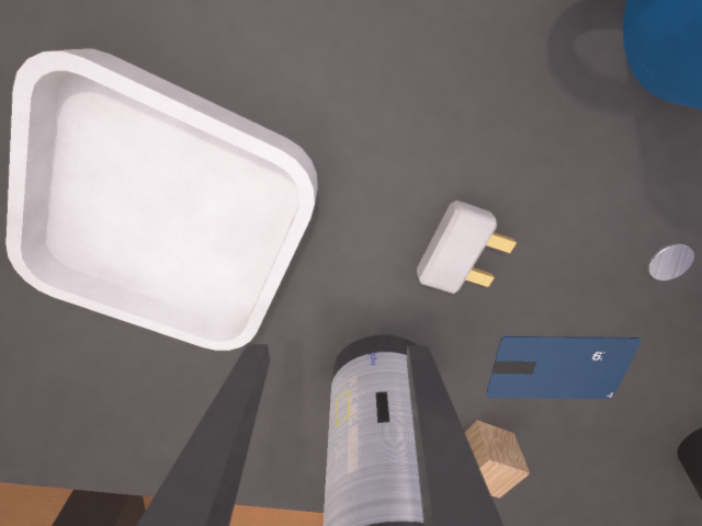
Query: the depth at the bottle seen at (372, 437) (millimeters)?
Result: approximately 184 millimeters
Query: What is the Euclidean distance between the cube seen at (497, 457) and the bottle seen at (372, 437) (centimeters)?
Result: approximately 12.4 centimeters
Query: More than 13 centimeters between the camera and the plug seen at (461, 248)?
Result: yep
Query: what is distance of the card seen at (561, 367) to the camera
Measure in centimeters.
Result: approximately 25.5 centimeters
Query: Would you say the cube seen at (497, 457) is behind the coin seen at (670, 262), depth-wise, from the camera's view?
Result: yep
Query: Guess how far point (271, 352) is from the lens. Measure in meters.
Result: approximately 0.250 meters
